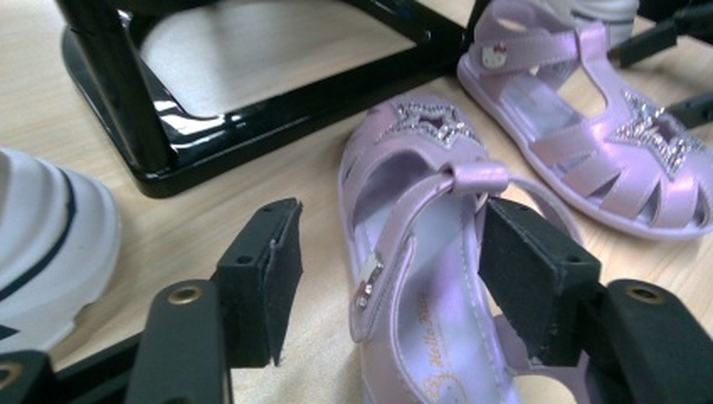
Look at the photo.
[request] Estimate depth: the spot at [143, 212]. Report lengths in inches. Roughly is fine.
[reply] About 7 in.
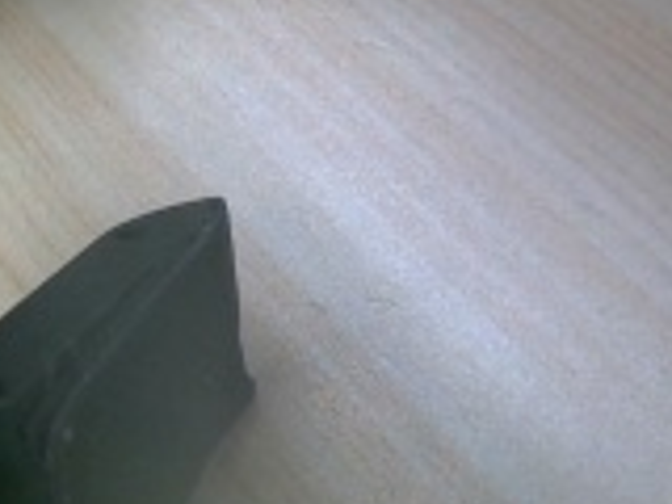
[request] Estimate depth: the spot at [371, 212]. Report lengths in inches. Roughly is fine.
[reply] About 4 in.
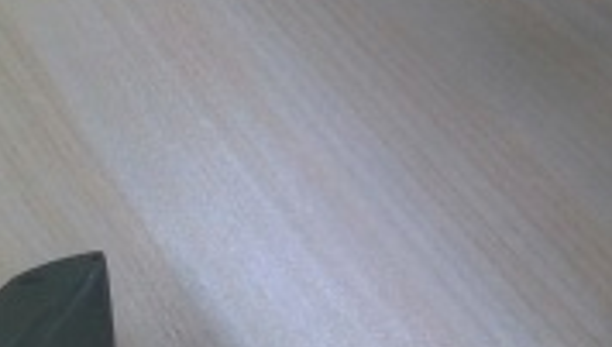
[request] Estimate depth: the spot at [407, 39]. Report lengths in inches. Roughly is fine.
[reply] About 5 in.
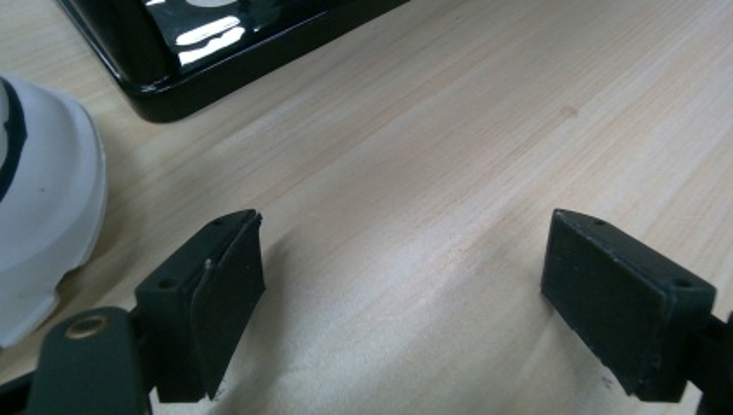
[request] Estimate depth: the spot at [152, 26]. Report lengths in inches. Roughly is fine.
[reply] About 4 in.
